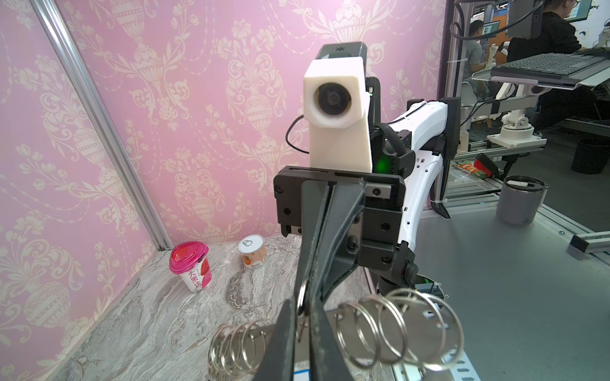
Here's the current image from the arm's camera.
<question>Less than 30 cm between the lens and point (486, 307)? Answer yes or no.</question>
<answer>no</answer>
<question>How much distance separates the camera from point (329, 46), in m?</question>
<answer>0.133 m</answer>
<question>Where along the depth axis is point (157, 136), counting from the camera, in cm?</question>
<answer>67.8 cm</answer>
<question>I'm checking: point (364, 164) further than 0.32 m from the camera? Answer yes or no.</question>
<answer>no</answer>
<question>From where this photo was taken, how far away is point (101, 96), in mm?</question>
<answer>632 mm</answer>
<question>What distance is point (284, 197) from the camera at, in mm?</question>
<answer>176 mm</answer>
